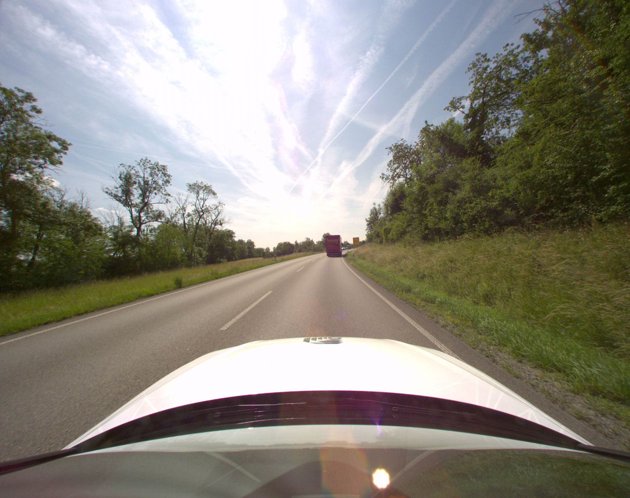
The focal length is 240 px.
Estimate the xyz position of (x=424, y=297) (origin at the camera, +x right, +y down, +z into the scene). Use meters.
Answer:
(3.22, 1.49, 7.20)

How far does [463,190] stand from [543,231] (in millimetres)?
6280

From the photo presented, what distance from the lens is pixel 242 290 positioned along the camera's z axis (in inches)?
355

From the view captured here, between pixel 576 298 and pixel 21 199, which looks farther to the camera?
pixel 21 199

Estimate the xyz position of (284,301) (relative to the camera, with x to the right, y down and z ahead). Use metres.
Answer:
(-1.02, 1.54, 6.86)

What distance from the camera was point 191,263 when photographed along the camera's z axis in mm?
50243

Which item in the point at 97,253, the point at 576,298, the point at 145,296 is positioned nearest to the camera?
the point at 576,298

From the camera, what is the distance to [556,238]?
6.78m

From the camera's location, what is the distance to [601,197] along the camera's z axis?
645 cm

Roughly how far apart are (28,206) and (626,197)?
37.1m

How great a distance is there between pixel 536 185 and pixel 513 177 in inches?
36.8

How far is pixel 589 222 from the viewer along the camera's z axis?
21.0ft

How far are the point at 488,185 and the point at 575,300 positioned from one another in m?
7.98

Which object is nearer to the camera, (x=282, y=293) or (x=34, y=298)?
(x=282, y=293)

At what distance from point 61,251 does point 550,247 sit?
37.2 metres

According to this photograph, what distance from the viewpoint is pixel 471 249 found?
9550 millimetres

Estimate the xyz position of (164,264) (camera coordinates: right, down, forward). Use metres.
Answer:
(-27.80, 3.07, 42.24)

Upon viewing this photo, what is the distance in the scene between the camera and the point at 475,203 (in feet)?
39.0

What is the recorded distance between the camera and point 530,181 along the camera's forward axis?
8.63 metres

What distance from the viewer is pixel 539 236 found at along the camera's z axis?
22.5ft

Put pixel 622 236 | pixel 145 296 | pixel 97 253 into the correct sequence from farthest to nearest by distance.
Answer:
1. pixel 97 253
2. pixel 145 296
3. pixel 622 236

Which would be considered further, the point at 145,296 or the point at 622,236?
the point at 145,296

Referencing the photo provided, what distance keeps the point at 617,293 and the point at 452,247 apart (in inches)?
300
